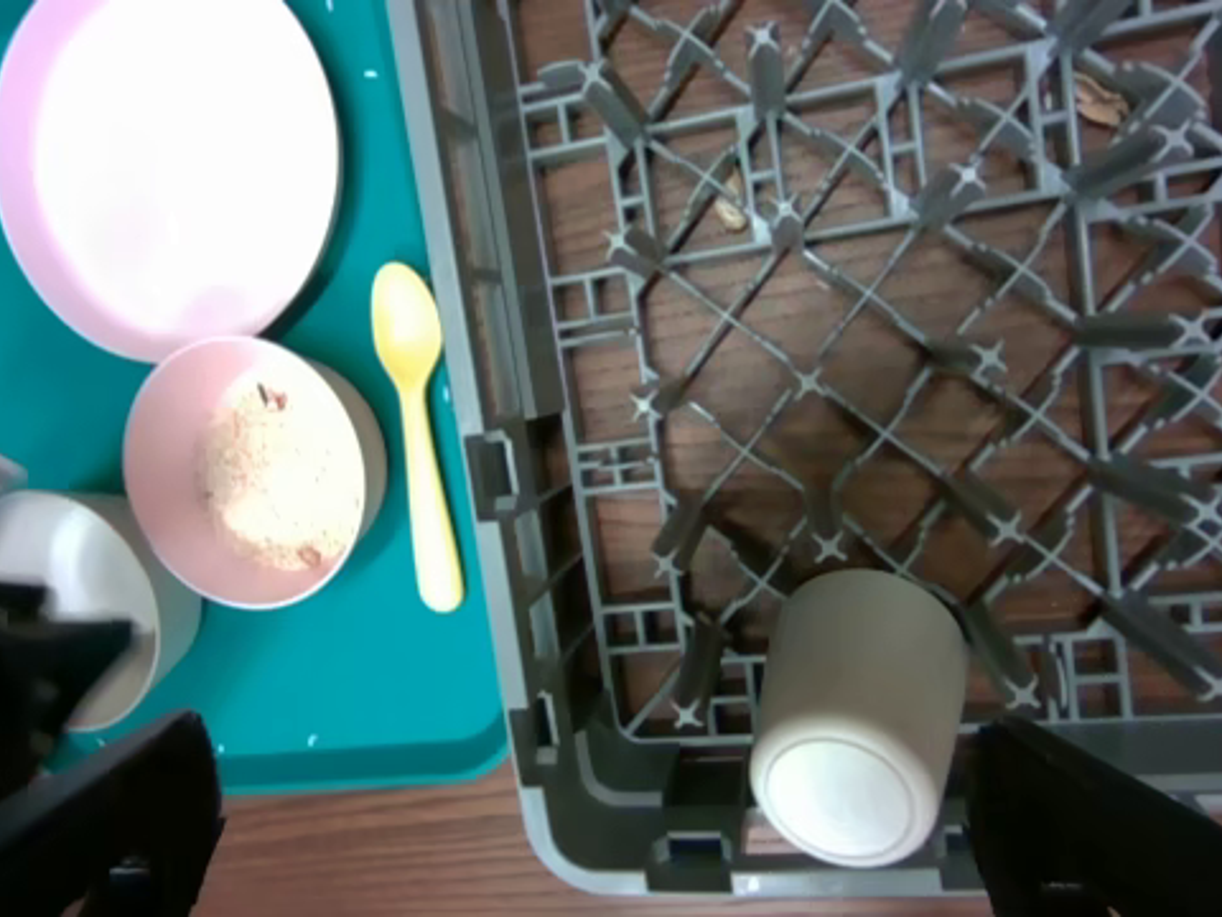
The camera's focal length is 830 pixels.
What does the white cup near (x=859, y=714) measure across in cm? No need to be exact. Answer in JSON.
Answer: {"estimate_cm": 6}
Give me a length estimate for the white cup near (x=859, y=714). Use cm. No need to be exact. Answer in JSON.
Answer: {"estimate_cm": 10}
